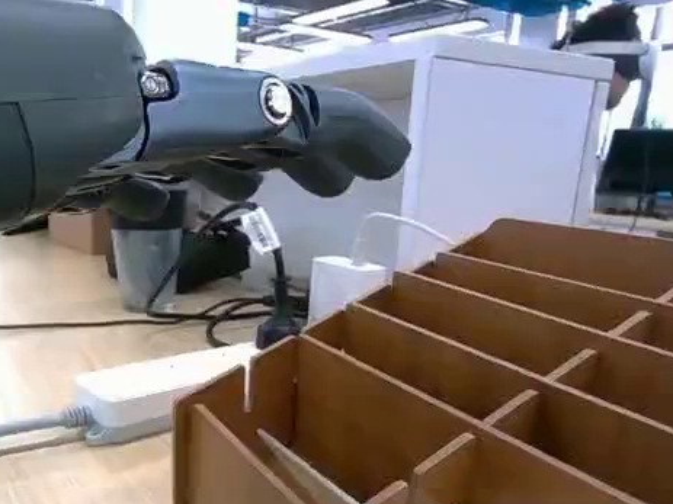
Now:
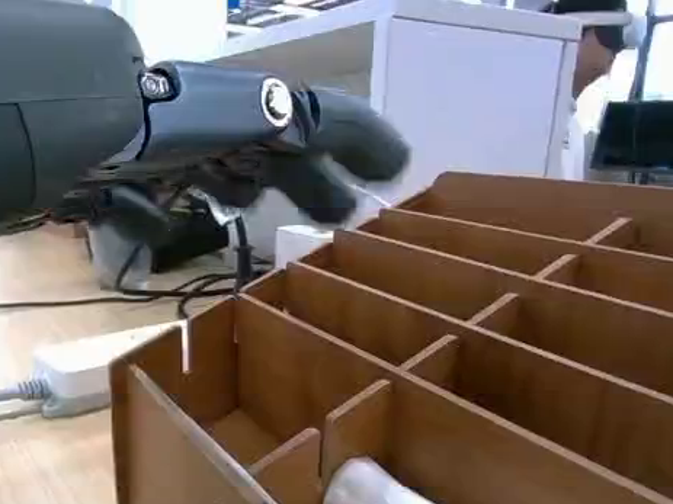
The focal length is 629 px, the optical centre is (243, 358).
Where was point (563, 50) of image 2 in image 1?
[594, 90]
